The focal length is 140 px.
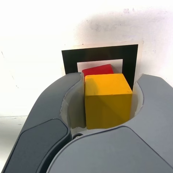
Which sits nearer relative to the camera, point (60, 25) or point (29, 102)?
point (60, 25)

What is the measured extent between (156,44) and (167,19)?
0.094ft

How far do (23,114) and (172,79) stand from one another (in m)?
0.244

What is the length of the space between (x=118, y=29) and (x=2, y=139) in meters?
0.294

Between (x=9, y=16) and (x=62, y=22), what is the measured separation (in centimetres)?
6.1

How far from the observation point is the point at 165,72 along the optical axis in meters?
0.198

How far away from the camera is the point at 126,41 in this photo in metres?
0.175

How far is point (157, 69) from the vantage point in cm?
19.5

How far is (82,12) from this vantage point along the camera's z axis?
0.517 feet

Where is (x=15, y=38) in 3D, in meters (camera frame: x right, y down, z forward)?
(-0.088, -0.060, 0.172)

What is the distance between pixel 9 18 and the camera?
0.525 feet

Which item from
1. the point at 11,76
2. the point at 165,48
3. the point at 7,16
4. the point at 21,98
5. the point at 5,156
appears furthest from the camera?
the point at 5,156

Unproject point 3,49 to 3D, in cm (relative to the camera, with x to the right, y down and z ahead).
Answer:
(-10.8, -4.9, 17.9)

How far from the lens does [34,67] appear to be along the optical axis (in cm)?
19.4

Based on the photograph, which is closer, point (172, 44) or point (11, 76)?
point (172, 44)

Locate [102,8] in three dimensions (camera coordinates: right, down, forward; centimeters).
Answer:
(1.7, -8.7, 15.6)

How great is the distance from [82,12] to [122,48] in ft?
0.210

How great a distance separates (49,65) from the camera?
192 millimetres

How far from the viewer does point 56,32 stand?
0.169m

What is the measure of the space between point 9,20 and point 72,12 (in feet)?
0.246

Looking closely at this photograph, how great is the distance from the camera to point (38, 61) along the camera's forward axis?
0.189 m

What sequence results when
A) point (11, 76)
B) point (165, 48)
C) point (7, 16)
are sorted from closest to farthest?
point (7, 16) → point (165, 48) → point (11, 76)
